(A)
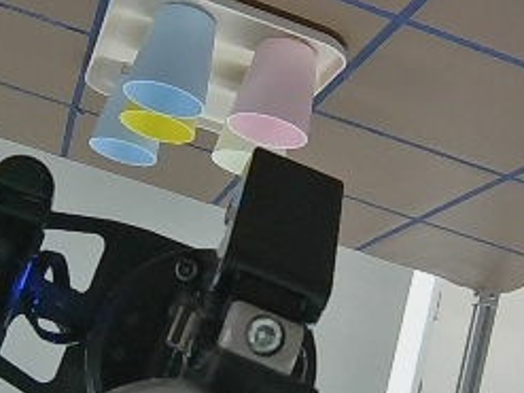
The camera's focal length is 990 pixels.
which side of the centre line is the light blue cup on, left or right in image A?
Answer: left
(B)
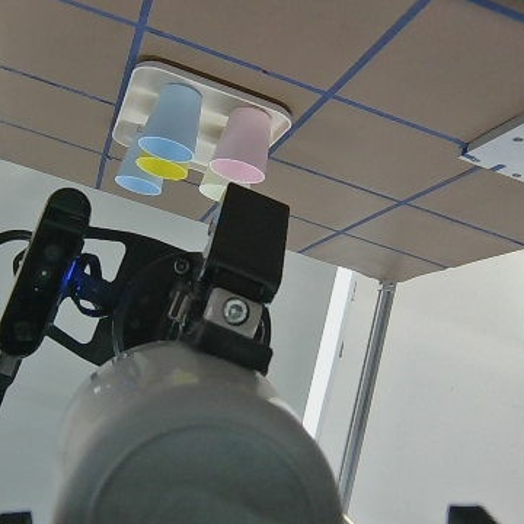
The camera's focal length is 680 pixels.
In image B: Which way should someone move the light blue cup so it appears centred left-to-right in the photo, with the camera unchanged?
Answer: right
